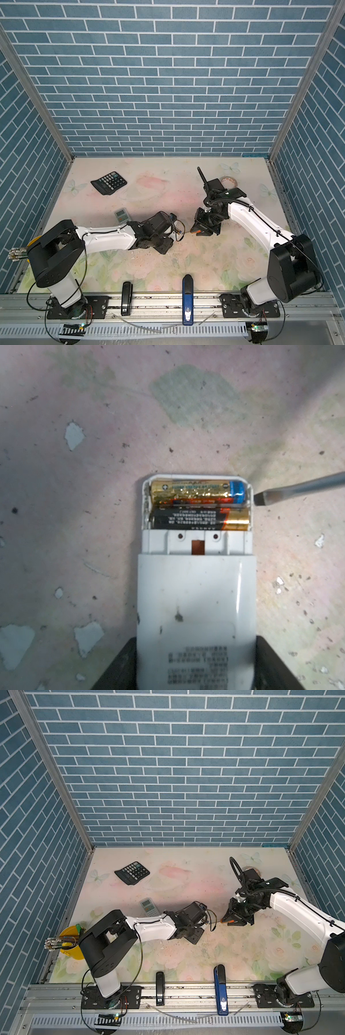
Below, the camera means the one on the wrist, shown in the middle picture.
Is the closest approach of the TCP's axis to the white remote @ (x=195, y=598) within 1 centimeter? no
